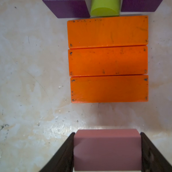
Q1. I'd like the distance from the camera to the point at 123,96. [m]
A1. Roughly 0.107 metres.

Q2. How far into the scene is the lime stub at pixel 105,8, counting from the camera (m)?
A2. Roughly 0.105 metres.

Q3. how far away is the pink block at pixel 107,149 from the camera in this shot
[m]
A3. Roughly 0.080 metres.

